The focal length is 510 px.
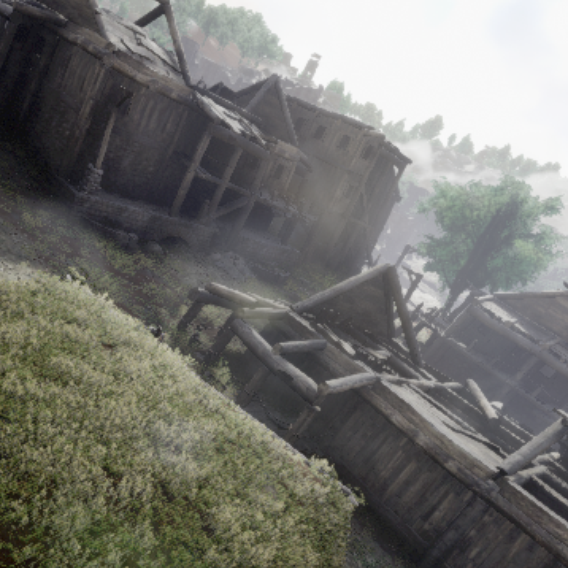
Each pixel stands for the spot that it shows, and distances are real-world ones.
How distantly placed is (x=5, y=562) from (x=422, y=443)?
1283 centimetres

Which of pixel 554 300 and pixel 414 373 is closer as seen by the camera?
pixel 414 373

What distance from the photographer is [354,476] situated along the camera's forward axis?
642 inches

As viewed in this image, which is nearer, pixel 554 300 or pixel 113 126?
pixel 113 126

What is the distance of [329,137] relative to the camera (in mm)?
38629

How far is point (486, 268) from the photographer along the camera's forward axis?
4212 centimetres

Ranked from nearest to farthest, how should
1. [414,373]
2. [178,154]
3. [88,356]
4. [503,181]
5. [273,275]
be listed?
[88,356], [414,373], [178,154], [273,275], [503,181]

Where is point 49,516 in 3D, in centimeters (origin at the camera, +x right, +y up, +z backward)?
(-290, -287, -566)

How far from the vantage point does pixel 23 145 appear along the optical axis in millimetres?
25904

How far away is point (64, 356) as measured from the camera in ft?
26.9

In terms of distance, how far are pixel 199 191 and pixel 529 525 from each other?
23.3 meters

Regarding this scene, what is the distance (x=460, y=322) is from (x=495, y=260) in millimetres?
14873

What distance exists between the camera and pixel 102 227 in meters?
22.5

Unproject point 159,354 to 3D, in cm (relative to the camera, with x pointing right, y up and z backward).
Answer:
(-263, -149, -1033)

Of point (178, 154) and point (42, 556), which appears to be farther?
point (178, 154)

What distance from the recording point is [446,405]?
21.7m

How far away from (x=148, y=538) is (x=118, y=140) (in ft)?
73.6

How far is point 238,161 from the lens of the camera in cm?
3102

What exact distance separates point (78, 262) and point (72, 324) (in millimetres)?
11325

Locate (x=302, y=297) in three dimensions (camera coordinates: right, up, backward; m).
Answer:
(1.00, -0.98, -31.96)

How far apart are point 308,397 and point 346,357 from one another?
278 centimetres

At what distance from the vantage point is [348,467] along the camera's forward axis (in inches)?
650

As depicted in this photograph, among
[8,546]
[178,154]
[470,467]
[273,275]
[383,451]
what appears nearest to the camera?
[8,546]
